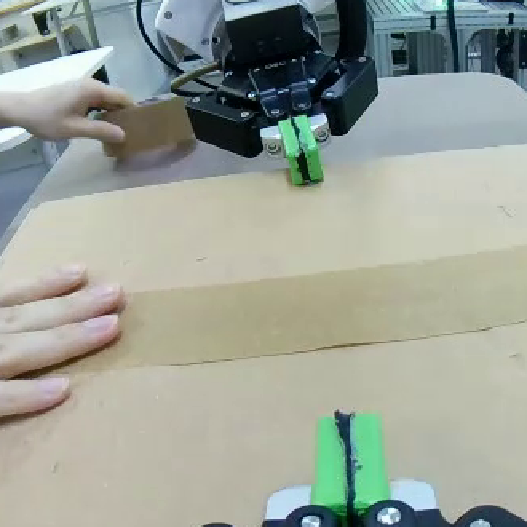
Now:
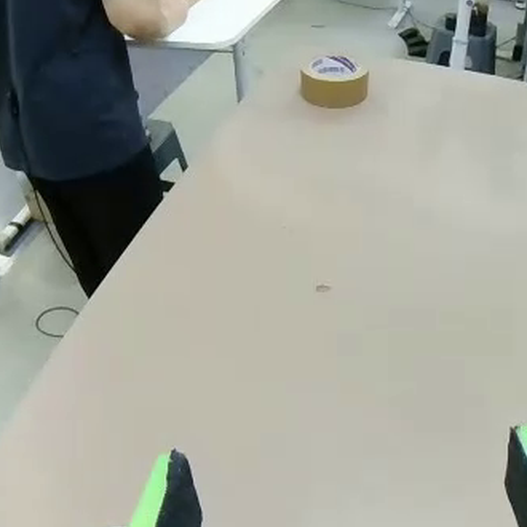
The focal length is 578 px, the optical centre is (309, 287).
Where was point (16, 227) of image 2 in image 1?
out of view
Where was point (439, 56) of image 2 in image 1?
hidden
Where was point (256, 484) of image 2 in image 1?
out of view
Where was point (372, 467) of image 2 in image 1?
out of view
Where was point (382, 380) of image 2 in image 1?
out of view
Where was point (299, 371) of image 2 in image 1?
out of view
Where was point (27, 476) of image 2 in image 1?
out of view
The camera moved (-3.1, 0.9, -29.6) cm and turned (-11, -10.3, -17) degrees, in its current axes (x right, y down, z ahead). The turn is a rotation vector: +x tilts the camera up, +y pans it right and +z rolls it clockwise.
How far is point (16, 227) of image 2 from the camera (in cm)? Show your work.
In image 1: out of view, so can't triangulate
Estimated depth ≈ 199.1 cm
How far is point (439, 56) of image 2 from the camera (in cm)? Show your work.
In image 1: hidden, so can't triangulate
Estimated depth ≈ 246.1 cm
